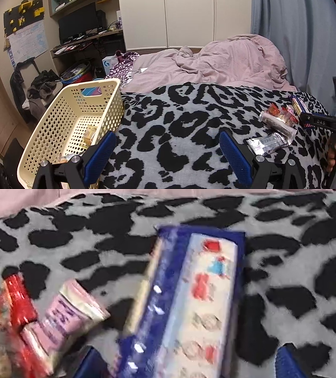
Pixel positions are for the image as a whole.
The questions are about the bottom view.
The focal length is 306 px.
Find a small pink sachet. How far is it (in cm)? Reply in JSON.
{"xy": [69, 318], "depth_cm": 14.0}
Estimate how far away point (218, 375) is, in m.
0.105
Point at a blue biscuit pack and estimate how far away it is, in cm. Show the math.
Position in the image: (184, 324)
Edges: (124, 327), (234, 339)
Size in the image = sqrt((234 - 124)^2 + (339 - 327)^2) = 111 px
Real size: about 4.5 cm
Depth = focal length * real size / size in the image = 306 * 4.5 / 111 = 12.4 cm
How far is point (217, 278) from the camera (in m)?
0.133
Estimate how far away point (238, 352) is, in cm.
13.8
